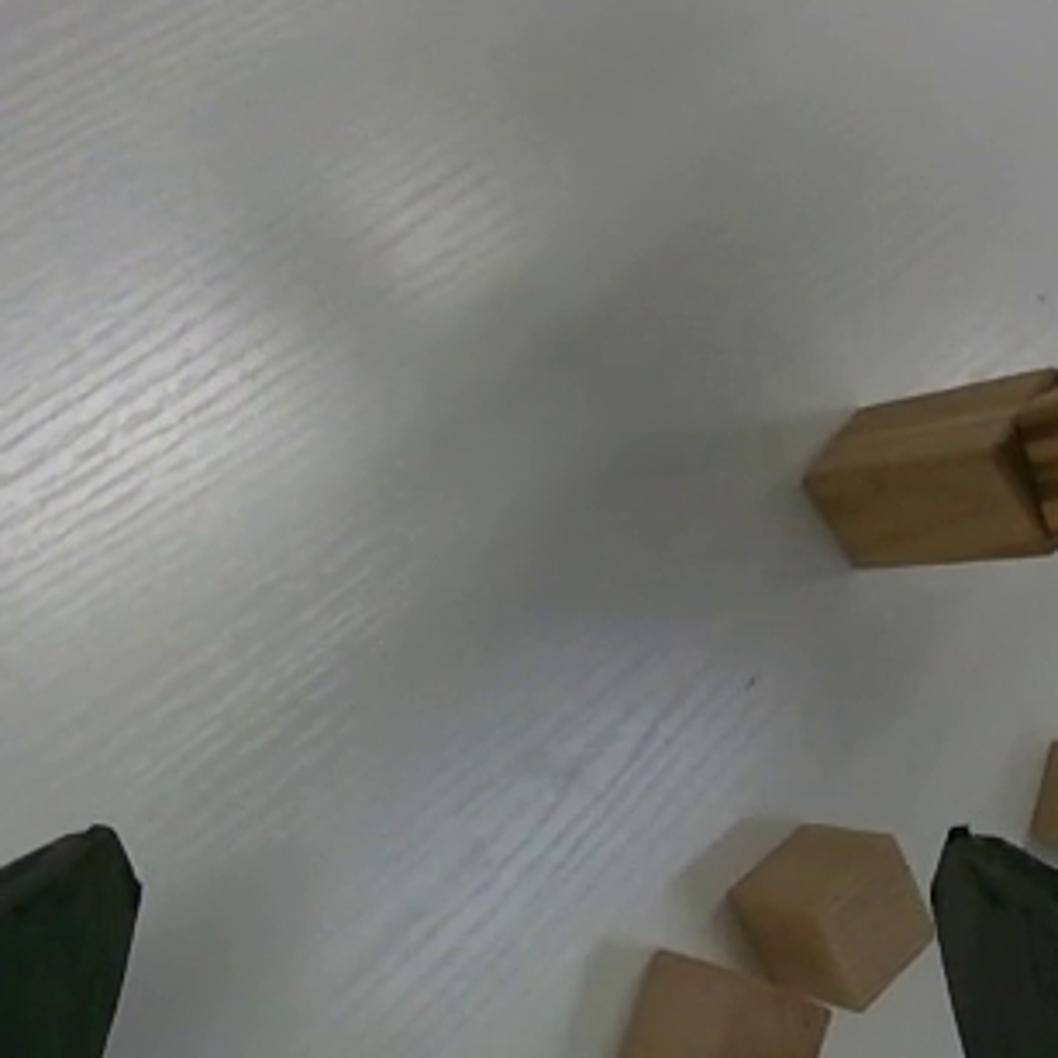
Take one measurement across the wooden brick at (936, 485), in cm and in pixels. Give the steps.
Real span ~ 3.8 cm
Edge pixels: (929, 399), (943, 564)
Span in the image = sqrt((943 - 929)**2 + (564 - 399)**2) = 166 px
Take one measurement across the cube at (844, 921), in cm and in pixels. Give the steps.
Real span ~ 3.9 cm
Edge pixels: (775, 852), (897, 974)
Span in the image = sqrt((897 - 775)**2 + (974 - 852)**2) = 173 px
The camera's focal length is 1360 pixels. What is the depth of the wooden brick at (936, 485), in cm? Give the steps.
Distance from the camera = focal length * real span / span in the image = 1360 * 3.8 / 166 = 31.1 cm
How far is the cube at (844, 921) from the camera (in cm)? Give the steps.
Distance from the camera = focal length * real span / span in the image = 1360 * 3.9 / 173 = 30.7 cm
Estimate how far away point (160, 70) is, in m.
0.24
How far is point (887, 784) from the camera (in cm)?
34.6
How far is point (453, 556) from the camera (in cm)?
27.6
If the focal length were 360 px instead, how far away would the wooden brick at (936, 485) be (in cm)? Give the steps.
Distance from the camera = focal length * real span / span in the image = 360 * 3.8 / 166 = 8.2 cm
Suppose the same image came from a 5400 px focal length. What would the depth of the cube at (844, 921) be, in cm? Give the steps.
Distance from the camera = focal length * real span / span in the image = 5400 * 3.9 / 173 = 121.7 cm
